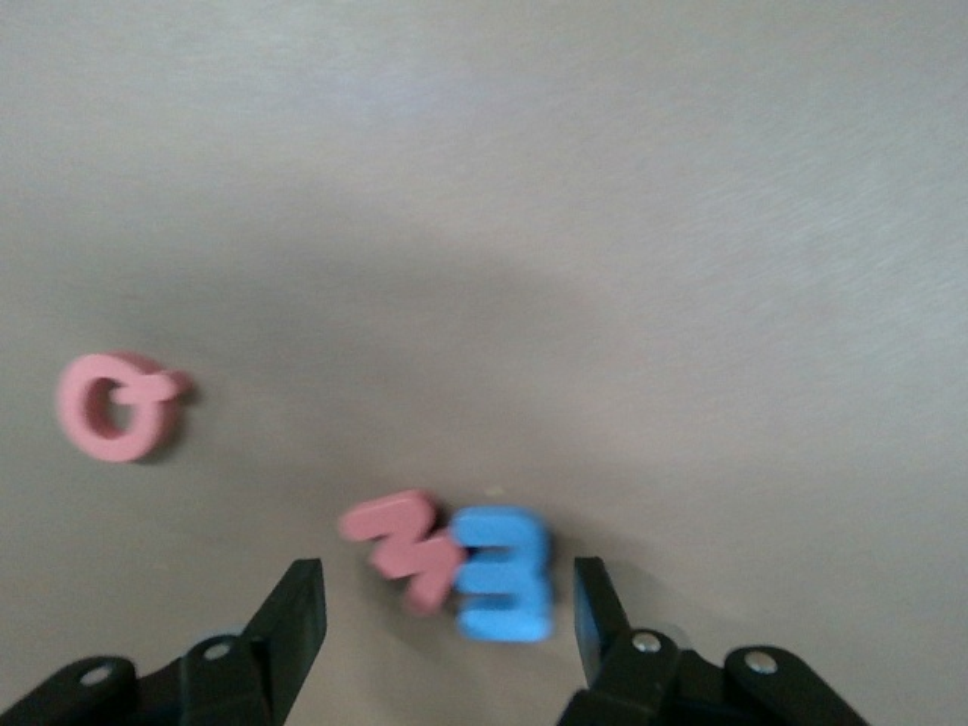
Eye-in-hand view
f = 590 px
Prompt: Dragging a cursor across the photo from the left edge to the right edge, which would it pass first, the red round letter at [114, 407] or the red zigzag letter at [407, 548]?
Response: the red round letter

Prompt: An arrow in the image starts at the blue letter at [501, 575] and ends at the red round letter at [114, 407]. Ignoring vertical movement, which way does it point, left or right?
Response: left

